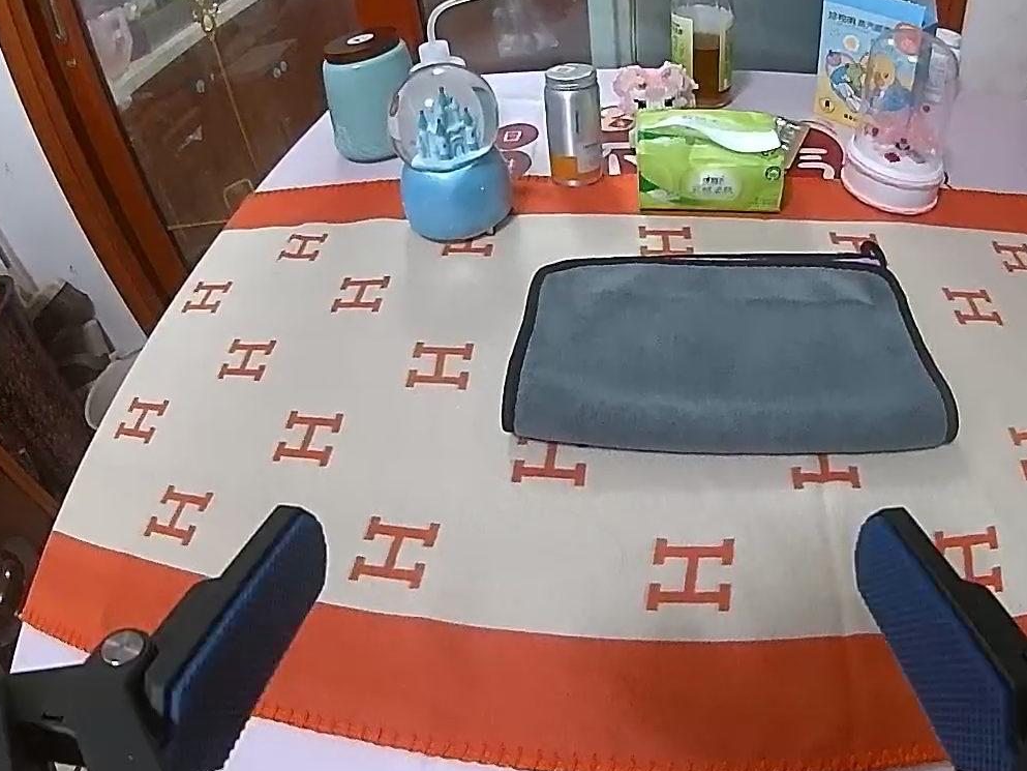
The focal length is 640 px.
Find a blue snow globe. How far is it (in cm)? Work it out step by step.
Location: (441, 124)
Edge pixels: (401, 158), (494, 142)
Apparent size = sqrt((494 - 401)^2 + (158 - 142)^2) = 94 px
Physical size: about 8.2 cm
Depth = focal length * physical size / apparent size = 640 * 8.2 / 94 = 55.8 cm
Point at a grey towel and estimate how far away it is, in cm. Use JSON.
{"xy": [762, 353], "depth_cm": 43.7}
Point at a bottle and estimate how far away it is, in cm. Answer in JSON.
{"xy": [699, 17], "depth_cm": 65.9}
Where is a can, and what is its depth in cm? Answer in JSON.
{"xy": [573, 87], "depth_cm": 55.7}
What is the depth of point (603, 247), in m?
0.548
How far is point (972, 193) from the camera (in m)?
0.590
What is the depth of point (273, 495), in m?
0.386
